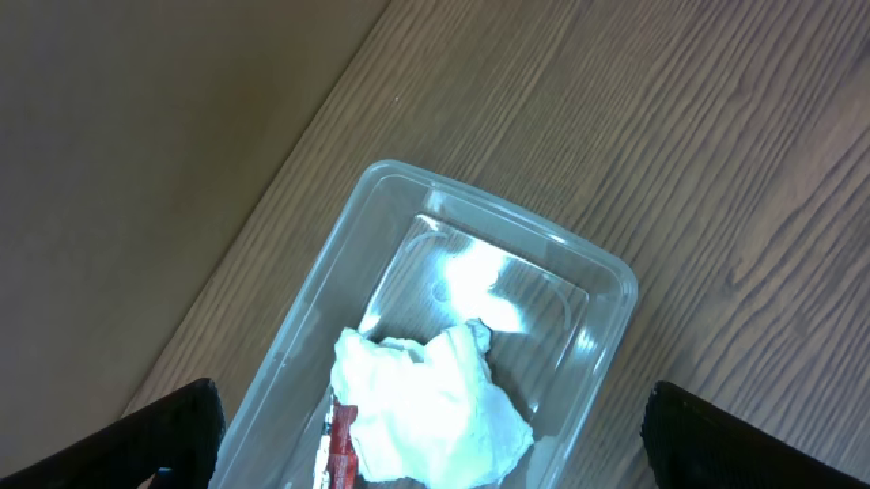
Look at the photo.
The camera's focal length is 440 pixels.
> Could you work out the full three-part move from my fingertips to the white napkin near column 439, row 428, in meters? No need to be exact. Just the number. Positive means right and up and forward.
[+0.01, -0.18, +0.16]
